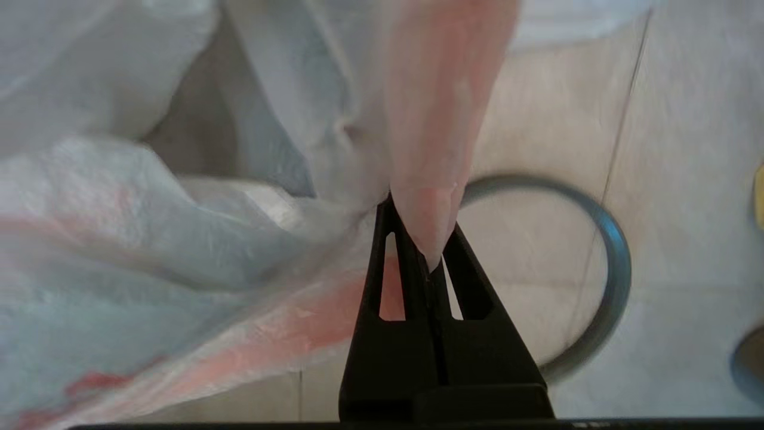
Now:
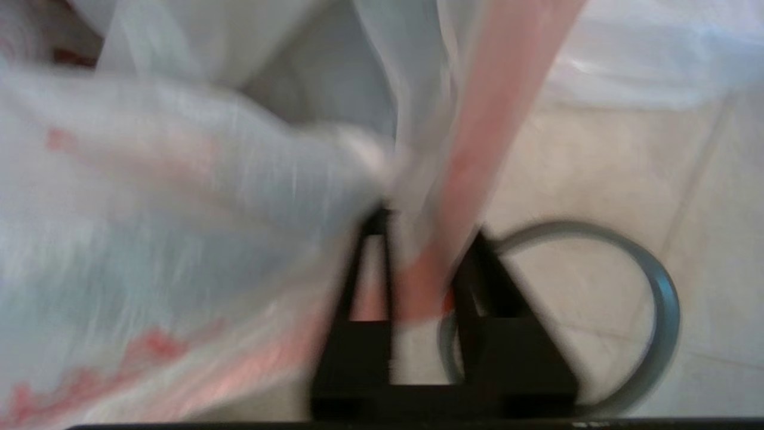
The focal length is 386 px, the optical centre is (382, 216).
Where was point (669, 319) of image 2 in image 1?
[622, 258]
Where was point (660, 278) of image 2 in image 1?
[607, 224]
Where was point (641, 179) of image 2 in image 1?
[569, 118]
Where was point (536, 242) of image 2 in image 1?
[471, 202]
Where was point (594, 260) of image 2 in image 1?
[535, 210]
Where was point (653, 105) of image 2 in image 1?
[567, 37]
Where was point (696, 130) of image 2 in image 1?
[618, 57]
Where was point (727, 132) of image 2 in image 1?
[651, 53]
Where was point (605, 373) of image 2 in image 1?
[567, 322]
